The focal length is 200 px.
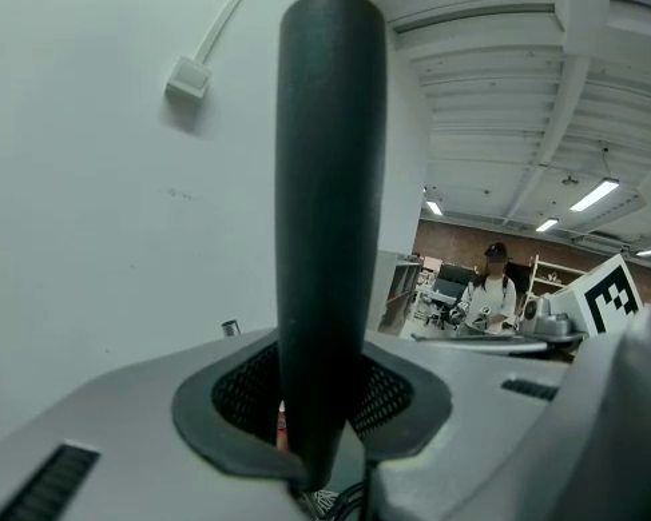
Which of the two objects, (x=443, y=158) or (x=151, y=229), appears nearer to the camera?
(x=151, y=229)

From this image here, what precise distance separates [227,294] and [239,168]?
0.369 metres

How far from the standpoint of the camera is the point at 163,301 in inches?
16.64

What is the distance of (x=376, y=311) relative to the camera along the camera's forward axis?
115.6cm

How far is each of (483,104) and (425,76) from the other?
0.735 m

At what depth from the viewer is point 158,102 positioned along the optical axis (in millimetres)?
280

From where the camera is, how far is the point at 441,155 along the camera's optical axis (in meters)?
2.856

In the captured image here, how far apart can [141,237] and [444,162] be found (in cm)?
405.2

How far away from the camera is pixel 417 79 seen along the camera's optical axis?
4.648ft

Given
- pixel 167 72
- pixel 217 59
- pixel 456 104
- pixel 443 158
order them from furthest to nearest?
pixel 443 158
pixel 456 104
pixel 217 59
pixel 167 72

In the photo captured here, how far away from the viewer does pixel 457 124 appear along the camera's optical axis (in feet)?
6.457

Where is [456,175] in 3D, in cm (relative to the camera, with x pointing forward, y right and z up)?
(340.5, 261.7, 159.7)

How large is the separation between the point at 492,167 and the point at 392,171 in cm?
288.2

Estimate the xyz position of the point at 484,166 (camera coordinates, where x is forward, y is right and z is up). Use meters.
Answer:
(2.690, 2.702, 1.483)

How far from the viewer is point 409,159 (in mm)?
1456

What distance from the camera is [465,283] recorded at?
310.4 cm

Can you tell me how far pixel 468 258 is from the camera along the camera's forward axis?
530.8 centimetres

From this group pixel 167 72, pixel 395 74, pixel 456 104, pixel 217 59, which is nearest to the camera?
pixel 167 72

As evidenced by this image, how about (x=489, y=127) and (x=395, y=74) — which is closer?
(x=395, y=74)

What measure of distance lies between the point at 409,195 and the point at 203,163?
157.2 centimetres

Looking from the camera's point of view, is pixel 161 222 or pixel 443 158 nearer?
pixel 161 222

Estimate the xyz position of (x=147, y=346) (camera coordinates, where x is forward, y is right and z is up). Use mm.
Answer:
(405, -452, -241)

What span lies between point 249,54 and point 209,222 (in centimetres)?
51.4
